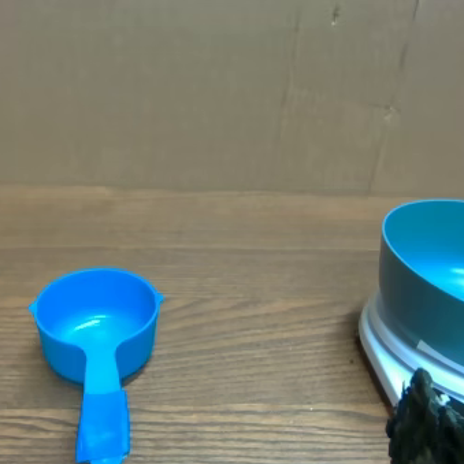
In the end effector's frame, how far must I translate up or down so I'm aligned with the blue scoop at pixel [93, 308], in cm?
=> Shift 13 cm down.
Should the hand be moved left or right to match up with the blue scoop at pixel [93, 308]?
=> My answer: left.
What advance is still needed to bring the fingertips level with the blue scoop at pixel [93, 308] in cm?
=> 23 cm.
